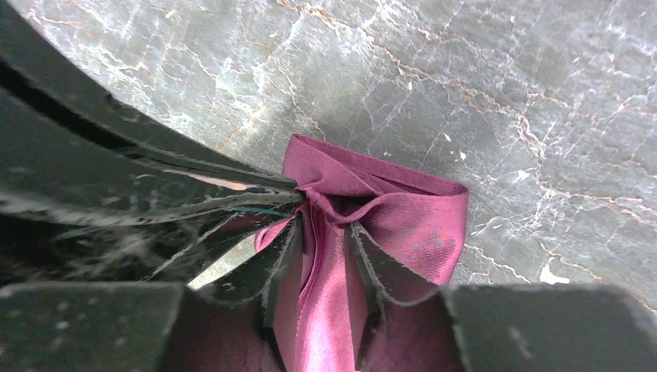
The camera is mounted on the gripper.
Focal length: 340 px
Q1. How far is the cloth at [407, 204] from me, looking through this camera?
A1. 5.6 inches

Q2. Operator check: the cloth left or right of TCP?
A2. Right

